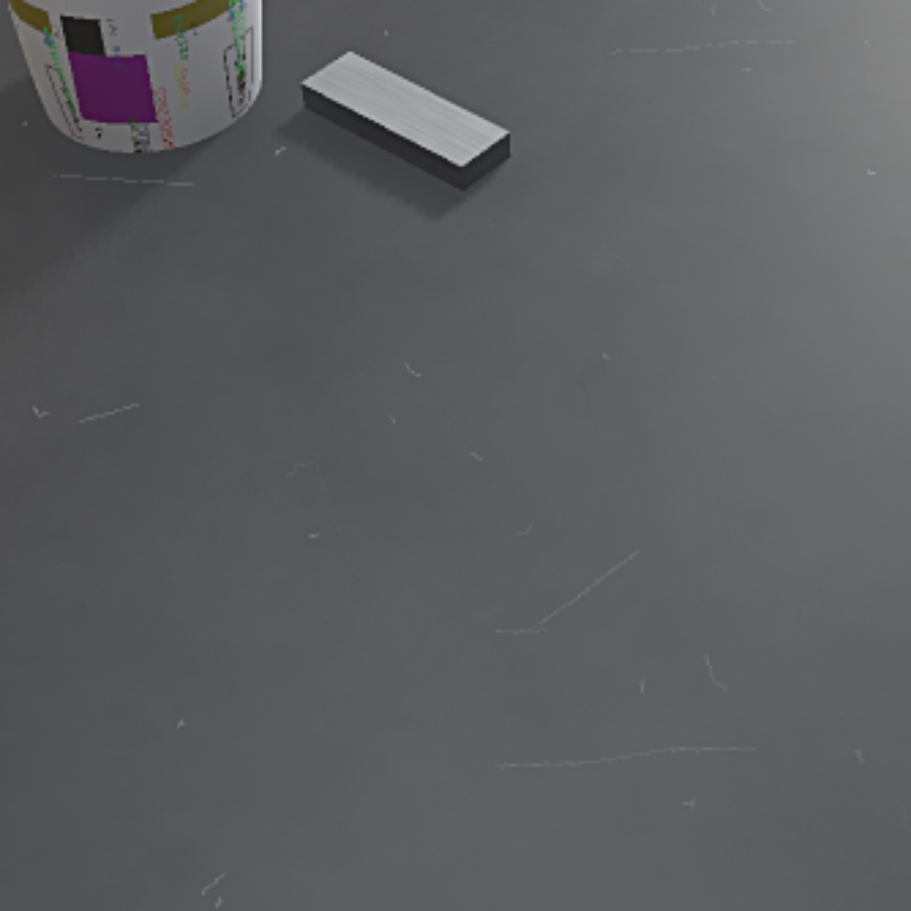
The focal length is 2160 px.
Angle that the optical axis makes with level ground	46 degrees
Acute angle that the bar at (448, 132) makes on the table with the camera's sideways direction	42 degrees
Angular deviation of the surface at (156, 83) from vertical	5 degrees
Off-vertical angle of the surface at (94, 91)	5 degrees
